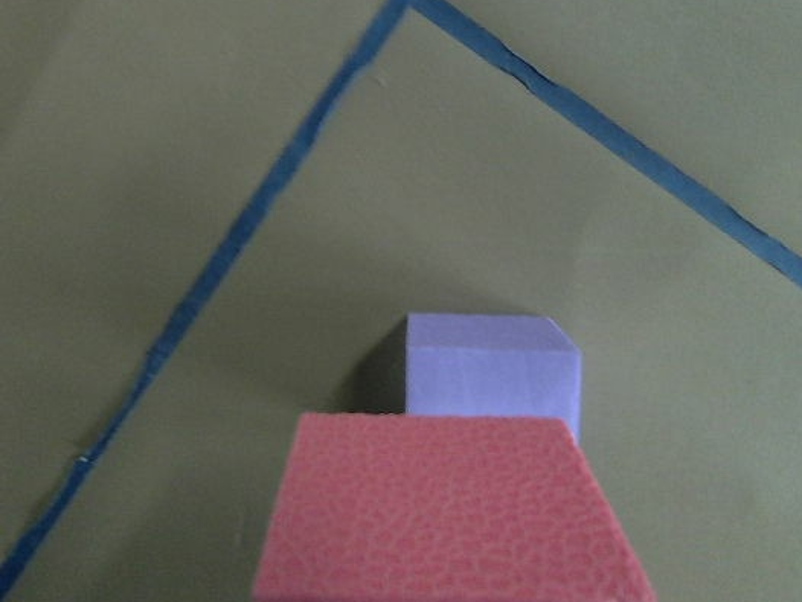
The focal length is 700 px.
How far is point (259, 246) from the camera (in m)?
0.306
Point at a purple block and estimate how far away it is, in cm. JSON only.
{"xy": [473, 365], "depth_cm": 24.4}
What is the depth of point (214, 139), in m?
0.303
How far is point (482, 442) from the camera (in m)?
0.169
